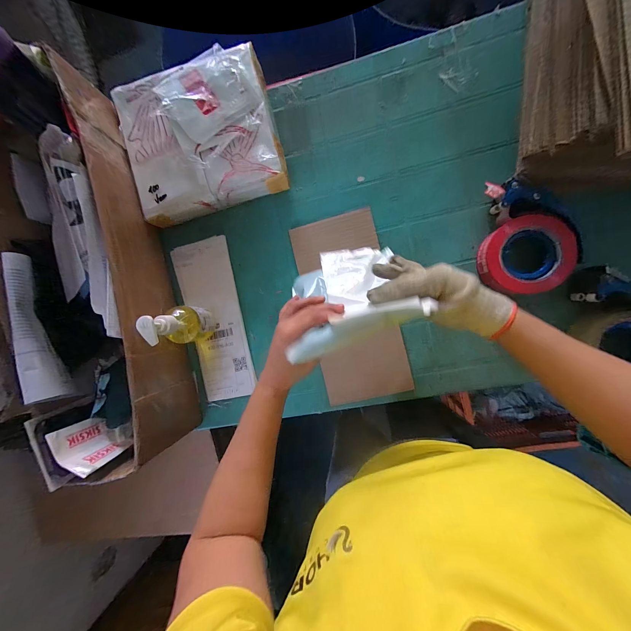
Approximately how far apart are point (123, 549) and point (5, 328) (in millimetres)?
766

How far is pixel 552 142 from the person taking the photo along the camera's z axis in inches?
13.39

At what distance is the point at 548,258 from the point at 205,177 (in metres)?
0.556

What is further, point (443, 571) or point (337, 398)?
point (337, 398)

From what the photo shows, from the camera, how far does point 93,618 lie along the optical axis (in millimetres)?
675

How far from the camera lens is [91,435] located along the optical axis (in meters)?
0.410

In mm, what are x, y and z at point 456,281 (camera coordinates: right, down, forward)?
(151, -37, 285)

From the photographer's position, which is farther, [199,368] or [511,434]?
[511,434]

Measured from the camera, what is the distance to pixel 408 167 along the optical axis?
469 mm

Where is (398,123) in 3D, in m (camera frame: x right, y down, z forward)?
(0.142, -0.329, 0.459)

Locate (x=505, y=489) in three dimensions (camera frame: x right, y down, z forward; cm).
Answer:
(13.9, 12.7, 19.5)

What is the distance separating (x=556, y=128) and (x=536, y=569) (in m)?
0.455

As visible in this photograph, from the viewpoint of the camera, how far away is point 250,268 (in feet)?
1.685

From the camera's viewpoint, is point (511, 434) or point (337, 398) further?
point (511, 434)

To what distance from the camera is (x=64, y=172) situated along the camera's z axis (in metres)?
0.363

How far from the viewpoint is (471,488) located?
8.11 inches

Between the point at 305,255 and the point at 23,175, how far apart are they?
480 millimetres

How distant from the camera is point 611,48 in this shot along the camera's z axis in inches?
10.80

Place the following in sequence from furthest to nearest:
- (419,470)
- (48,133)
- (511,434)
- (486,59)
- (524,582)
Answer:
1. (511,434)
2. (486,59)
3. (48,133)
4. (419,470)
5. (524,582)

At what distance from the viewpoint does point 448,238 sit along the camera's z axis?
465 mm

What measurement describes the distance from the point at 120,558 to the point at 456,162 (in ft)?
4.142

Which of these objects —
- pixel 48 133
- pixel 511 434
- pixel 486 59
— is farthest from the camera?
pixel 511 434

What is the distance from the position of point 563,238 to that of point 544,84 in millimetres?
204
